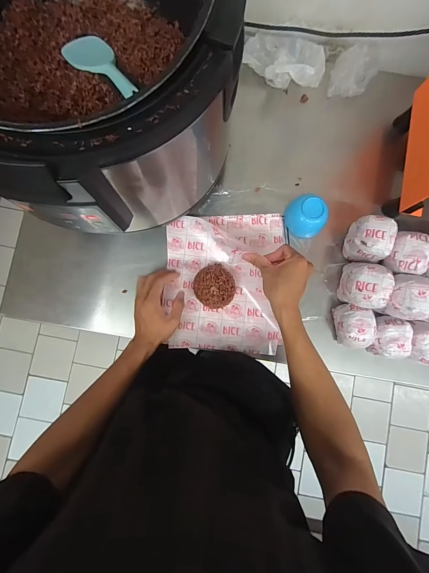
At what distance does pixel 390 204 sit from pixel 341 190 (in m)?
0.141

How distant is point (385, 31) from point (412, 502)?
155.1 centimetres

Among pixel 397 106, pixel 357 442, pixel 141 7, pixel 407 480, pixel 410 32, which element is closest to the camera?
pixel 357 442

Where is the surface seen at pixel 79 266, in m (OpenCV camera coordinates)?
(-0.292, -0.043, 0.587)

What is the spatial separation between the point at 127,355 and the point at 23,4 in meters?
0.548

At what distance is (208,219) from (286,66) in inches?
13.50

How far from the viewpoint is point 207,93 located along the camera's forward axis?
30.6 centimetres

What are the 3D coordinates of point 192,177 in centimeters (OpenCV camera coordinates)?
(-4.0, -20.2, 50.2)

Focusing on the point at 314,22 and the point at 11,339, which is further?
the point at 11,339

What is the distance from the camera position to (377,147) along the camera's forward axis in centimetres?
64.7

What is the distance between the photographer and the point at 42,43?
1.347ft

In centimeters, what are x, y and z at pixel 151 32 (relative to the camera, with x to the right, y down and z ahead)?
(-10.0, -40.4, 43.1)

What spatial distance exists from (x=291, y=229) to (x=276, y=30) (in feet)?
1.418

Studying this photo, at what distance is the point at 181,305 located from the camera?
0.501 m

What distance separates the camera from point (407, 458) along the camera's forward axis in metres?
1.163

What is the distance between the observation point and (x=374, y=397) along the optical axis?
1260 mm

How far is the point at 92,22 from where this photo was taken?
1.442 ft

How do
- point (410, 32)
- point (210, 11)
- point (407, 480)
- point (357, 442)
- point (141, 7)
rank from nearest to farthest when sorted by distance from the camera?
point (210, 11), point (357, 442), point (141, 7), point (410, 32), point (407, 480)

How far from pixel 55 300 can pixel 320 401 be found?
0.538 m

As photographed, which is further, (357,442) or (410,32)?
(410,32)

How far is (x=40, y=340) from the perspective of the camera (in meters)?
1.245

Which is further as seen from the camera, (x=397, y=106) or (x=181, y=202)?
(x=397, y=106)

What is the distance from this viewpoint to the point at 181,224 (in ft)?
1.903
